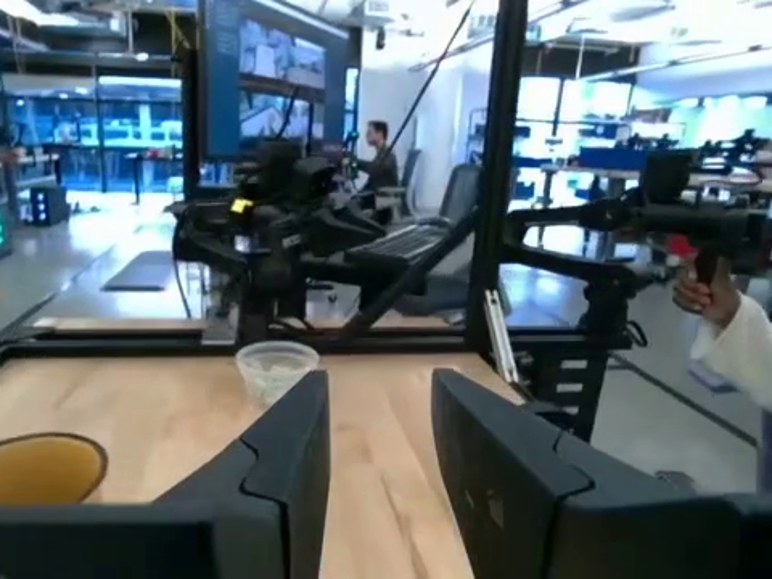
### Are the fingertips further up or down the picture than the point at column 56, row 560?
Up.

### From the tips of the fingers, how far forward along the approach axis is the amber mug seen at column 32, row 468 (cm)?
23.6 centimeters.

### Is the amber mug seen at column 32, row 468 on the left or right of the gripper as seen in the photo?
left

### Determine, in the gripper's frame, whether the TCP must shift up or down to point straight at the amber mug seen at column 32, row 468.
Down.

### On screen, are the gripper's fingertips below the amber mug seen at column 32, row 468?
No.

